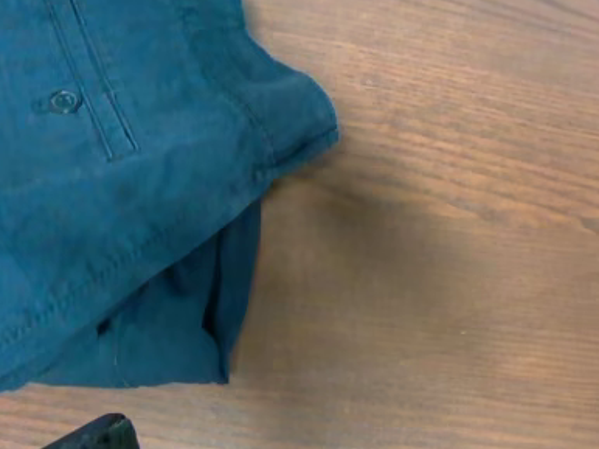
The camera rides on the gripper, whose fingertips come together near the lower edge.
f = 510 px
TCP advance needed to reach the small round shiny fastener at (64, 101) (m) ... 0.20
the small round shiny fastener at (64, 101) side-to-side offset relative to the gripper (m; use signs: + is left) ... +0.17
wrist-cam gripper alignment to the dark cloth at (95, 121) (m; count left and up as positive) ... +0.15, +0.02
